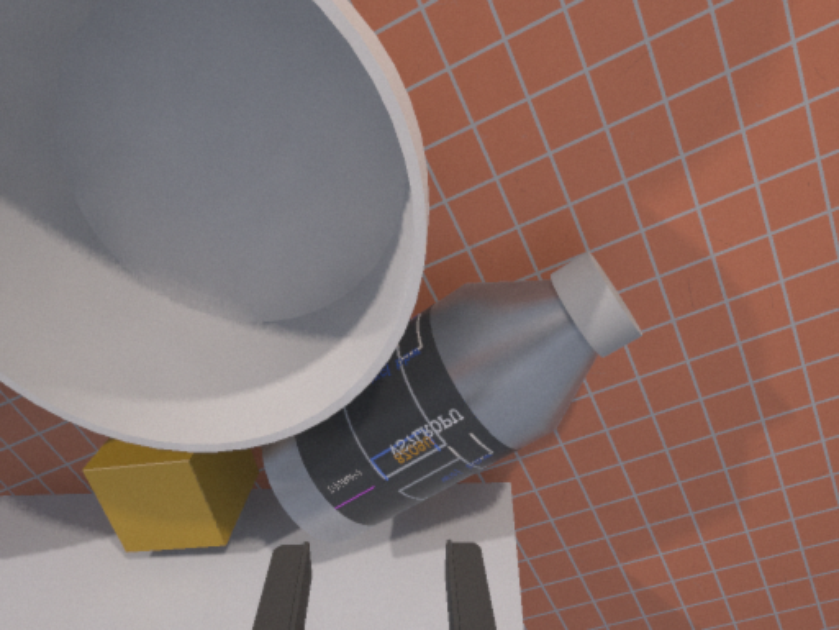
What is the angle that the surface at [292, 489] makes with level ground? 25 degrees
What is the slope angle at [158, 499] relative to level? 0 degrees
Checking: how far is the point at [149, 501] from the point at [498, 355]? 13.9 cm
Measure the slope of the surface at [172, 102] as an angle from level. 0 degrees
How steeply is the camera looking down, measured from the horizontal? 63 degrees
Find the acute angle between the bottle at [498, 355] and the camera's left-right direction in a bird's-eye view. 38 degrees
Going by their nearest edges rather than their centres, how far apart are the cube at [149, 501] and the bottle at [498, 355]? 2.5 cm
